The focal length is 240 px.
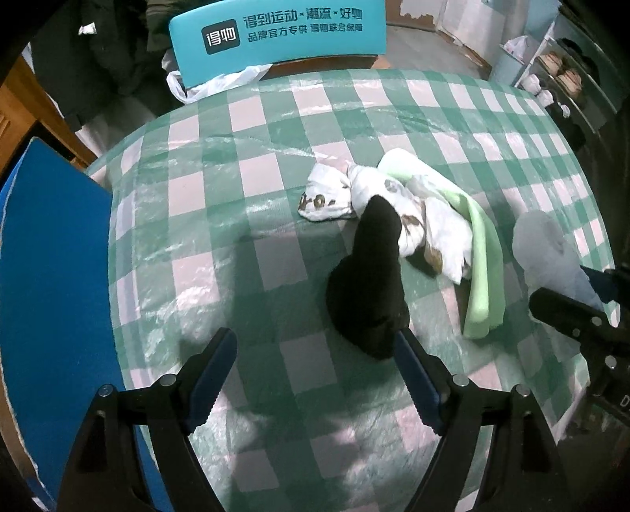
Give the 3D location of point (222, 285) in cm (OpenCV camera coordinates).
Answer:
(-5.9, 1.3, 14.8)

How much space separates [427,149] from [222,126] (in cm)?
18.2

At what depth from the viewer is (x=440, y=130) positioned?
18.5 cm

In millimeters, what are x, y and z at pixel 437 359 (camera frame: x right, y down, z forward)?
(49, 37, 82)

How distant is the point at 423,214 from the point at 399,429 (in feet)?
0.47

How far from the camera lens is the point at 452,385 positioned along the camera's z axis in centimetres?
6.6

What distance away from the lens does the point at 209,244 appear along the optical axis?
0.504 feet

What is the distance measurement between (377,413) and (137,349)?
0.556 feet

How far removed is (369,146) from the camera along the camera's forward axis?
0.591 feet

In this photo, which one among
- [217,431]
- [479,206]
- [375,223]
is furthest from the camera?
[479,206]

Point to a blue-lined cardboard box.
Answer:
(47, 268)

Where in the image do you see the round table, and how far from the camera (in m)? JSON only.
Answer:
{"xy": [244, 166], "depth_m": 0.170}

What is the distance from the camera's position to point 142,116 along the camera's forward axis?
453 millimetres

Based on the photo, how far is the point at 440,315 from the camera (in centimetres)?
15.3

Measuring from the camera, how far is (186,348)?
13.4 cm

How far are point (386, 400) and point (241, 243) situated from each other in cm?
14.3

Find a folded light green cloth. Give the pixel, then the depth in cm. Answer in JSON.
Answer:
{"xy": [484, 275], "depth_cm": 12.9}

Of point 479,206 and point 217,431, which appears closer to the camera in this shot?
point 217,431

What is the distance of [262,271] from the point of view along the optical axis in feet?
0.51

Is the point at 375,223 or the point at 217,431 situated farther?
the point at 217,431

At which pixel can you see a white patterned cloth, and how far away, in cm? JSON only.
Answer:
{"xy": [369, 183], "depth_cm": 13.0}
